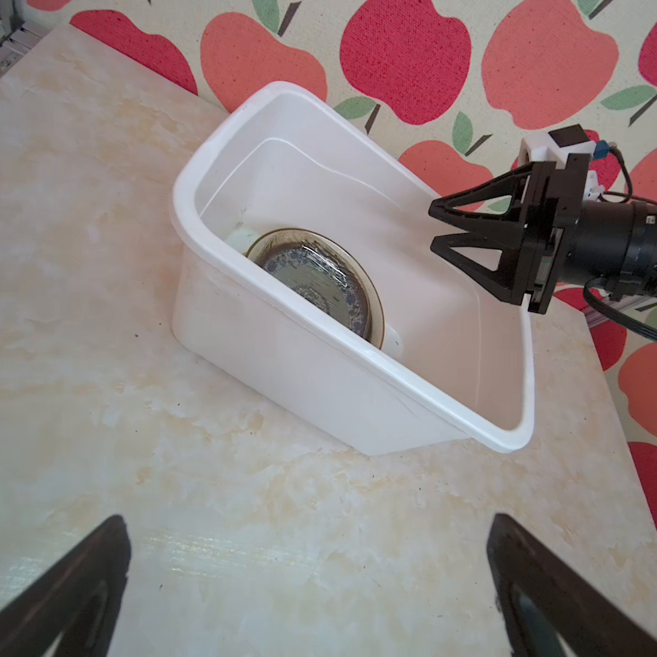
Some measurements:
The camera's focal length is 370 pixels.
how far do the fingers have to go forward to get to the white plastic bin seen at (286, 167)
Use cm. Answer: 38.3 centimeters.
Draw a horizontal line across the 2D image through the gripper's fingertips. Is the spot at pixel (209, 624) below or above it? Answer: Below.
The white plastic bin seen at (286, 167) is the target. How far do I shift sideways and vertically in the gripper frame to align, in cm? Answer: Left by 2.1 centimeters, then up by 4.7 centimeters.
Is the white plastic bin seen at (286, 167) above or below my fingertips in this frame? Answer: Above.
